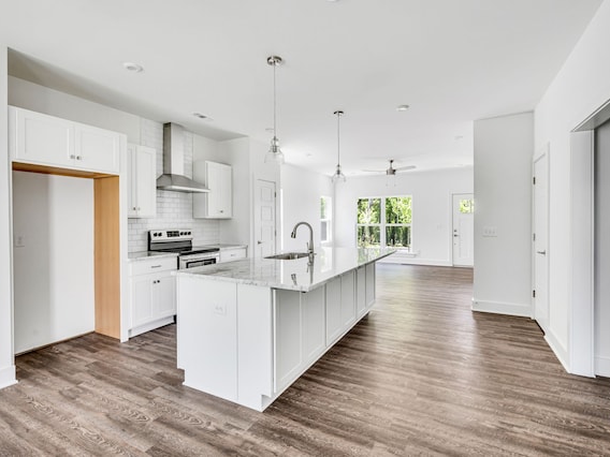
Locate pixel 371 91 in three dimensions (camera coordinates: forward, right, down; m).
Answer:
(3.68, 0.70, -1.47)

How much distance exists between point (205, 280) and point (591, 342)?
10.1 feet

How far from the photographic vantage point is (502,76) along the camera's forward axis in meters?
3.37

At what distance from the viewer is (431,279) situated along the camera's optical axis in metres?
7.41

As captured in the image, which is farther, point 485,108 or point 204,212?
point 204,212

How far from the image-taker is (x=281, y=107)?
4.16 m

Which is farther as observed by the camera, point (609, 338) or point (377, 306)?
point (377, 306)

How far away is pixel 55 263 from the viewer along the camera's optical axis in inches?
137

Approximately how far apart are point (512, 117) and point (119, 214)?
16.4 ft

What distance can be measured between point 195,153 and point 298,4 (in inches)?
142

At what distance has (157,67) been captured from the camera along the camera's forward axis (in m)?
3.04

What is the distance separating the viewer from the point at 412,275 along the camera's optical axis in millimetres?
7984

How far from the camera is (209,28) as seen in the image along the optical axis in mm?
2439

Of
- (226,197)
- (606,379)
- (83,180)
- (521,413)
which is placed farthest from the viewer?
(226,197)

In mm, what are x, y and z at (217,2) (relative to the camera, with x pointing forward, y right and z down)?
(2157, -565, -1453)

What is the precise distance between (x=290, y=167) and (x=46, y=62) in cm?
568

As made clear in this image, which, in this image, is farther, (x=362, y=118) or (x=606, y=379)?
(x=362, y=118)

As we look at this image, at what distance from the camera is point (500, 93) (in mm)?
3815

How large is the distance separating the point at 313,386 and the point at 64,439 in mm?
1613

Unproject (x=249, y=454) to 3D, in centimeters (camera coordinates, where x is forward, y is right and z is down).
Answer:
(184, -30, 123)

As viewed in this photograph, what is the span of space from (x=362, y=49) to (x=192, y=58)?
144 centimetres

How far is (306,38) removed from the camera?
2587mm

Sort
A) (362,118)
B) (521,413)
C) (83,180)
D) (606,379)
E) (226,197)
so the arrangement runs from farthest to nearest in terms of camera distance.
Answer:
(226,197) > (362,118) > (83,180) > (606,379) > (521,413)
